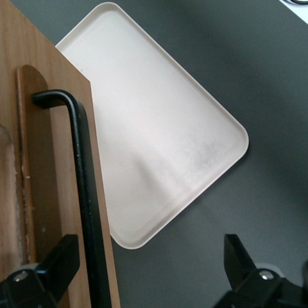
> Compute the depth of the handle at 88,192 in camera coordinates.
147 millimetres
> distance from camera to the surface at 210,100?
407 millimetres
> Give me the range from the camera to the surface at 169,74.
428 millimetres
